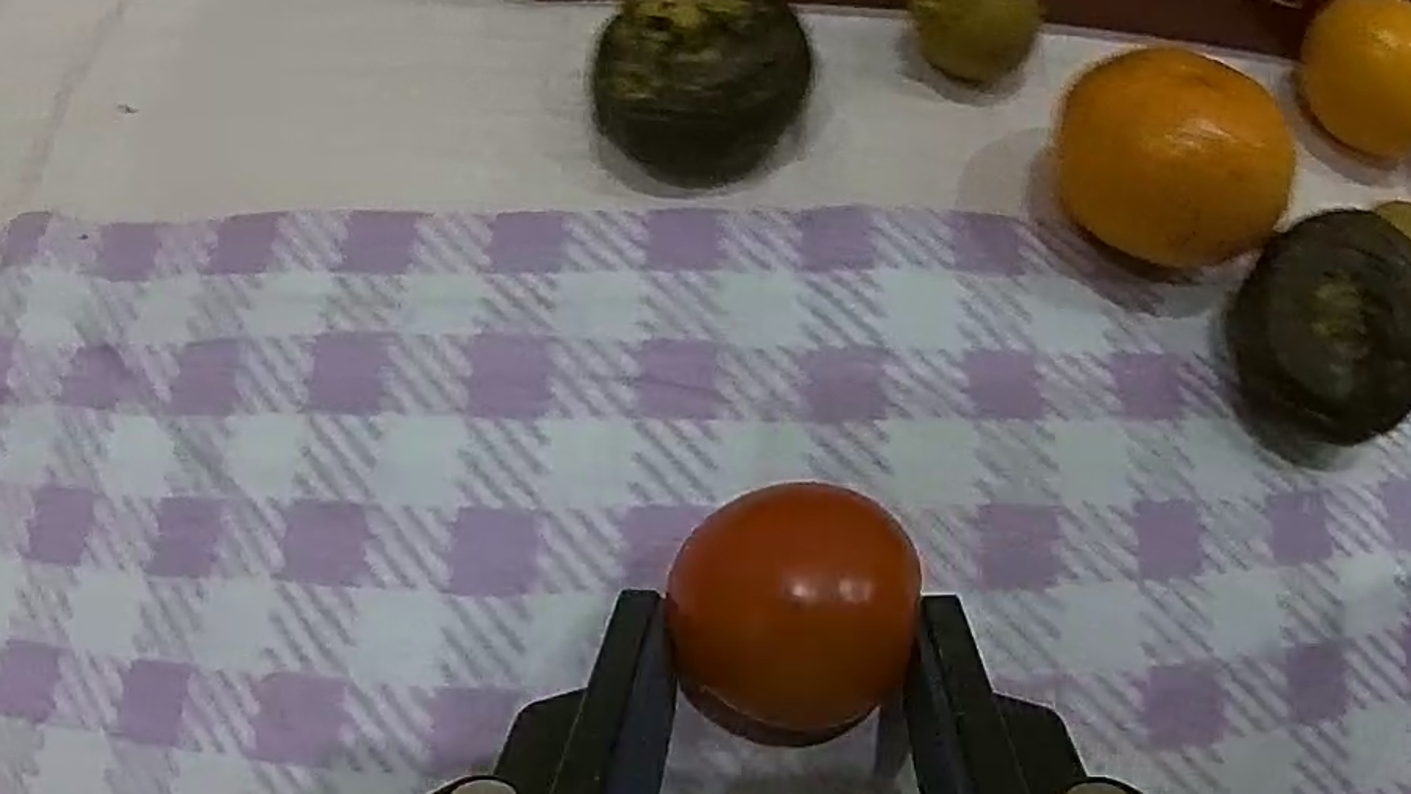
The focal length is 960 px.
Suppose a robot labels objects in order along a horizontal pass, and the dark wrinkled fruit at column 1341, row 316 gets an earlier label than the small red tomato at column 792, row 592. Did it start at the right or left? Return JSON.

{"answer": "right"}

From this camera angle, which side of the small red tomato at column 792, row 592 should you avoid searching to find the dark wrinkled fruit at column 1341, row 316: left or right? Return JSON.

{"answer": "left"}

